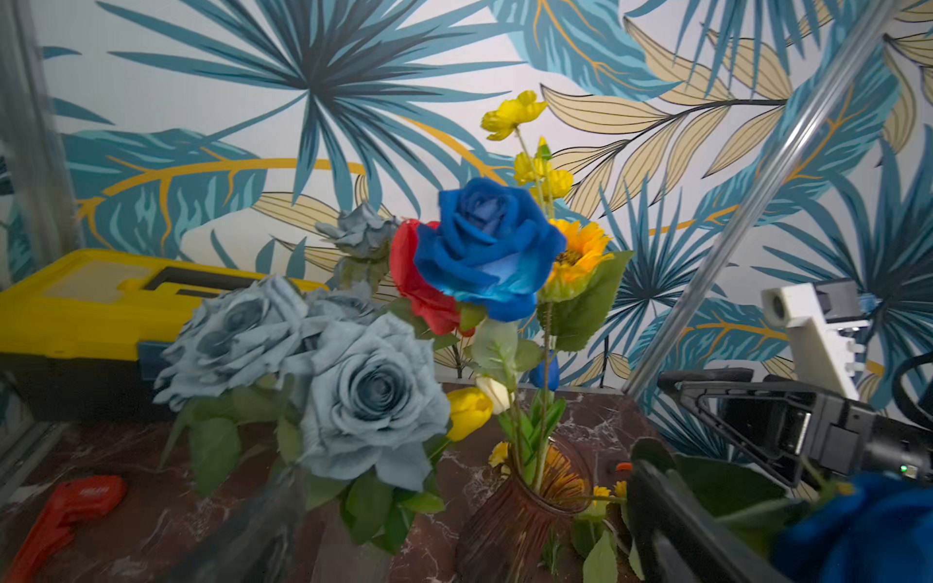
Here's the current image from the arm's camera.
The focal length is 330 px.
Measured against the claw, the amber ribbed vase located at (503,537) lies right.
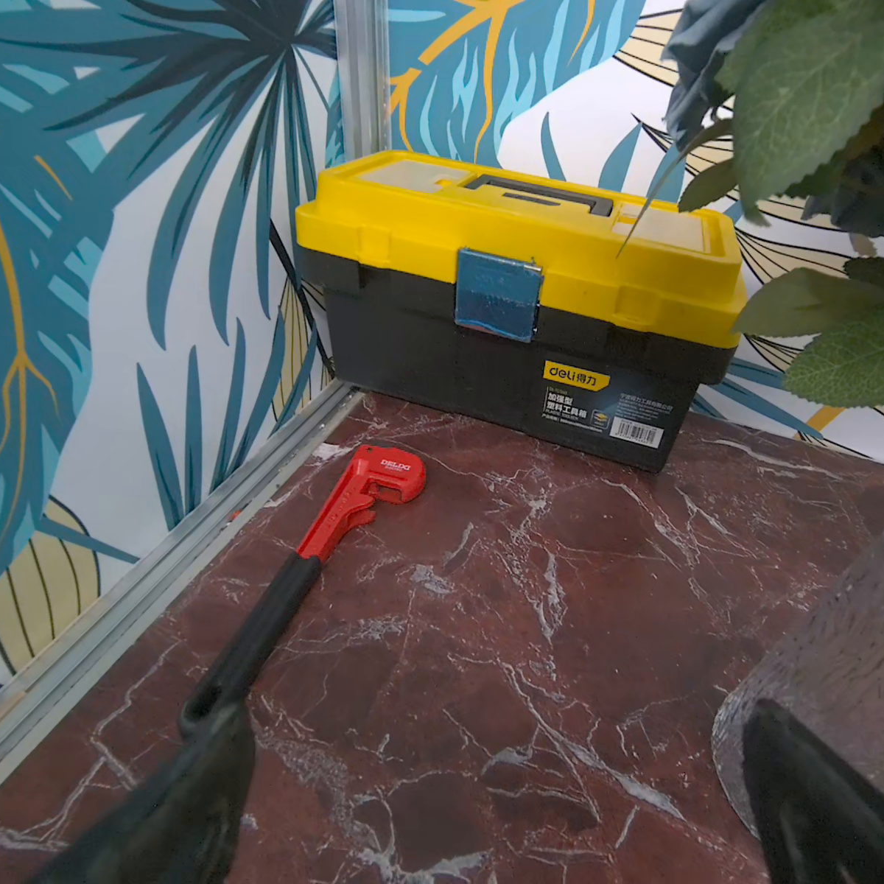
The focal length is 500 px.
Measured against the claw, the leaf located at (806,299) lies right.
